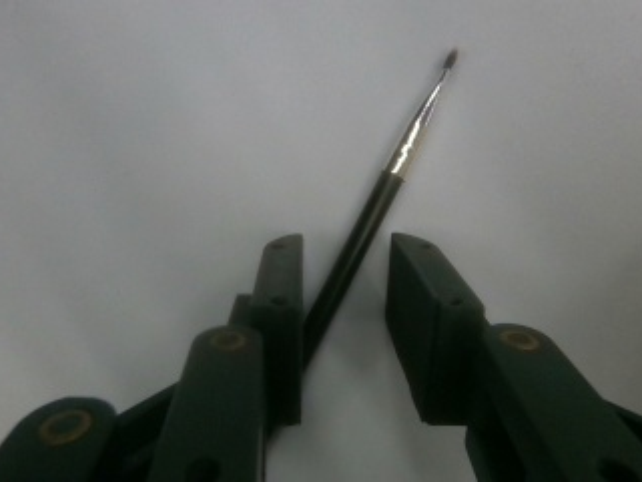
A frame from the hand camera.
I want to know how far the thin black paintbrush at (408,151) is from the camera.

Looks like 11.6 cm.

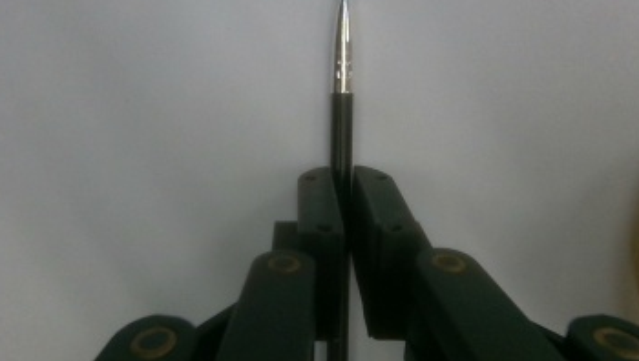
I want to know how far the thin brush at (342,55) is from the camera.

Looks like 11.2 cm.

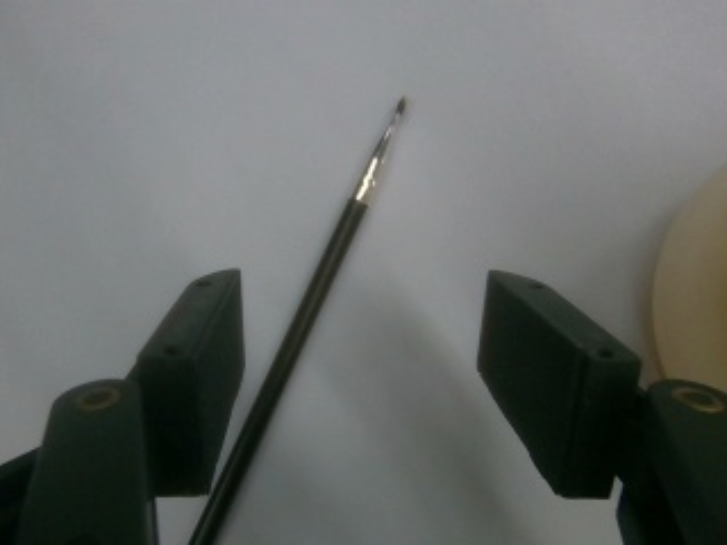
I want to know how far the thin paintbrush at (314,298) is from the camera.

Looks like 13.7 cm.

